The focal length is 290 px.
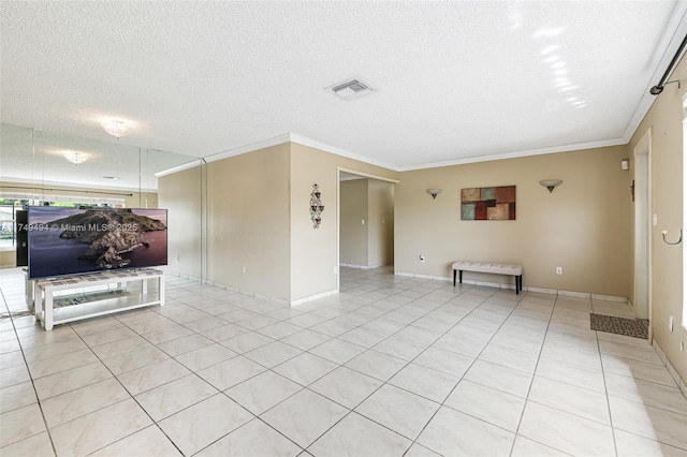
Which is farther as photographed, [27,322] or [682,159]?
[27,322]

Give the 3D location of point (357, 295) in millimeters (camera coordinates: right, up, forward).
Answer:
(254, -1176, 5125)

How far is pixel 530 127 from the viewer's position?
4043 mm

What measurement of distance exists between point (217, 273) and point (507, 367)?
5.11 metres

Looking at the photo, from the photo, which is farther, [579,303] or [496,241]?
[496,241]

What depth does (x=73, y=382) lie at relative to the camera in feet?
7.67

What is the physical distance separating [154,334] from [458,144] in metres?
5.14

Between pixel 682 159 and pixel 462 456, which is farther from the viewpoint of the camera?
pixel 682 159

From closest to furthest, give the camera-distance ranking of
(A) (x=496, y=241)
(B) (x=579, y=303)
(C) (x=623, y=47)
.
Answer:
(C) (x=623, y=47)
(B) (x=579, y=303)
(A) (x=496, y=241)

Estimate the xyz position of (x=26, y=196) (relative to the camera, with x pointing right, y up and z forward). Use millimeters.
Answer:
(-4336, 433, 3996)

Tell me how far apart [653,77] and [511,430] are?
128 inches

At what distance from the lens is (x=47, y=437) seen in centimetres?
174

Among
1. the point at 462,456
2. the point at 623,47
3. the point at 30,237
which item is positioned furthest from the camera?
the point at 30,237

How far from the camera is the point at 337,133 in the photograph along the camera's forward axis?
4332mm

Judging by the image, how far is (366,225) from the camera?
26.7 feet

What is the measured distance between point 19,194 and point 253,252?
10.4 feet

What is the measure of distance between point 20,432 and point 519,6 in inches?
156

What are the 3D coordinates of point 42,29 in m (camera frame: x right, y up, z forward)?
(-2.03, 1.35, 1.97)

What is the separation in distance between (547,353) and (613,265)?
305 cm

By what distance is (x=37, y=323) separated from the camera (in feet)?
12.1

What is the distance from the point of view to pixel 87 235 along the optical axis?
159 inches

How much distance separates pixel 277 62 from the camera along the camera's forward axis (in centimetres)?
239

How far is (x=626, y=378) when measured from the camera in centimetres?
241
